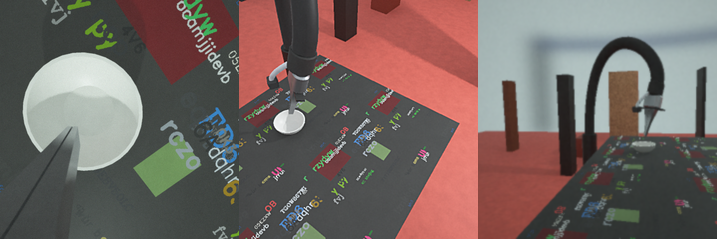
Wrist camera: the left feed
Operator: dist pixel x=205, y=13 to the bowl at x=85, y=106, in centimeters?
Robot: ~15.1 centimeters
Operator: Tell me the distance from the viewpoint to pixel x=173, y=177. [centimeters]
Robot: ~18.1 centimeters
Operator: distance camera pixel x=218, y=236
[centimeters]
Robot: ~19.5 centimeters
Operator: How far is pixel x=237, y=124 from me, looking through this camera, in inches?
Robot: ~6.9 inches
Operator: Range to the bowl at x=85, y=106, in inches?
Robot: ~6.4 inches
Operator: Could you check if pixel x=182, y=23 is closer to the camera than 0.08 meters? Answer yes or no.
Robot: no
